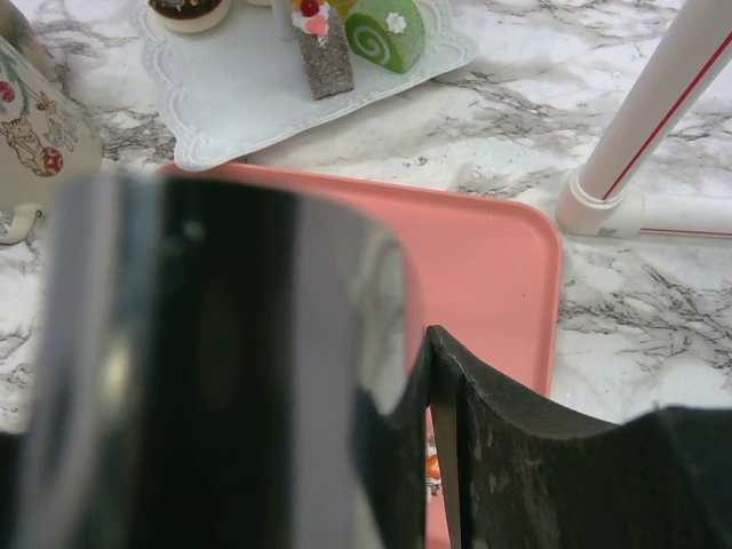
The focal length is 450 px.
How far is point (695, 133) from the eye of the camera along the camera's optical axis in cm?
32.2

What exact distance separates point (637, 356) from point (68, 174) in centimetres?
42.3

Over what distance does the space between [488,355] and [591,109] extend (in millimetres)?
208

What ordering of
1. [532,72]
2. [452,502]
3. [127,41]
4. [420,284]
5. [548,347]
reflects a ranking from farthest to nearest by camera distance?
[127,41] > [532,72] > [420,284] > [548,347] > [452,502]

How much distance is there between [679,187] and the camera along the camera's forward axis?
31.0cm

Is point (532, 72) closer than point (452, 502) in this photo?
No

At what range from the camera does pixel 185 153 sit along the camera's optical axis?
0.358 m

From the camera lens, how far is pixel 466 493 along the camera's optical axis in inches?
3.65

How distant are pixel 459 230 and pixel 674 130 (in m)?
0.179

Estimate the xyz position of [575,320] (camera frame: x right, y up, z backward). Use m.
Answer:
(0.132, -0.028, -0.286)

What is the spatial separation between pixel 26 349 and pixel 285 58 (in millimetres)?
302

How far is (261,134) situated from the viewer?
0.349 meters

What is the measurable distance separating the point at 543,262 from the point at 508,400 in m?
0.236

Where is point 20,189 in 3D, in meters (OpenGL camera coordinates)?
(-0.253, 0.064, -0.320)

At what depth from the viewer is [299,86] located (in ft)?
1.202

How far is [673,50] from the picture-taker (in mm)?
168

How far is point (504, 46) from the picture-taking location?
36.7cm

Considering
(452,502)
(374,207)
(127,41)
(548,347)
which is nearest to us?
(452,502)

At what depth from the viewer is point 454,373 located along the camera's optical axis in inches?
4.11

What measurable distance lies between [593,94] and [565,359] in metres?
0.209

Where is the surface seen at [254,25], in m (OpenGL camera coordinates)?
(-0.103, 0.226, -0.397)

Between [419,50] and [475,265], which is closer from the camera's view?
[475,265]

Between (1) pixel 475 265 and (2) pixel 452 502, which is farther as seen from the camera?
(1) pixel 475 265
